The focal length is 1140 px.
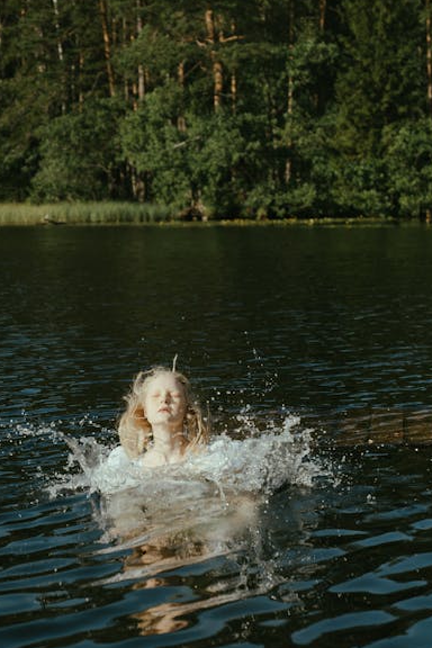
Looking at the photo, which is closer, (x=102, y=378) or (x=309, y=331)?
(x=102, y=378)

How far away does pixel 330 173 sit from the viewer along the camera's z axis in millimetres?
66968

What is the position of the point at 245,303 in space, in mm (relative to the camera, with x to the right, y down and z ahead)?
(686, -478, 26313)

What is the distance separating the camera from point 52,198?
243ft

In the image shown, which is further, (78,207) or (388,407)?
(78,207)

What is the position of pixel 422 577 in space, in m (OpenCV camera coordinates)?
(1.37, 1.68, 7.53)

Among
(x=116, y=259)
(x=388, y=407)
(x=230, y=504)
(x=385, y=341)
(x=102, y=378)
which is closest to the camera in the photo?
(x=230, y=504)

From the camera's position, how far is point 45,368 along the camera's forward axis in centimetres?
1738

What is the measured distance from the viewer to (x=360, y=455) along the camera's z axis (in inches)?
449

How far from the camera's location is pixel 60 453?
38.3 ft

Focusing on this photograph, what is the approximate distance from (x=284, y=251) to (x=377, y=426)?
30448mm

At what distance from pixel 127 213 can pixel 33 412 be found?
53.7 m

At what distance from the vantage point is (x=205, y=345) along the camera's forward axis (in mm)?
19824

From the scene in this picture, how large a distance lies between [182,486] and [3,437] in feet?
11.5

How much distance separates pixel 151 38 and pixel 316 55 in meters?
9.68

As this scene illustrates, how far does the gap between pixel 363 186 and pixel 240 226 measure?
28.0 feet

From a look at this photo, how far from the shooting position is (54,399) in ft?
48.3

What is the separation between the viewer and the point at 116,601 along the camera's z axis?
7.11 metres

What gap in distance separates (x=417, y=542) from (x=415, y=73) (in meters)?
61.3

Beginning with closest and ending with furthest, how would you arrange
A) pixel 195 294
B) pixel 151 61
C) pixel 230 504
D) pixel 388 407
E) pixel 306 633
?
pixel 306 633
pixel 230 504
pixel 388 407
pixel 195 294
pixel 151 61

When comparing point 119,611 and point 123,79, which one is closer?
point 119,611

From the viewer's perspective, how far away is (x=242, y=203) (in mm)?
66615

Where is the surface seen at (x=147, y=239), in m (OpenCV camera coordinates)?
(-3.03, -3.77, 50.84)
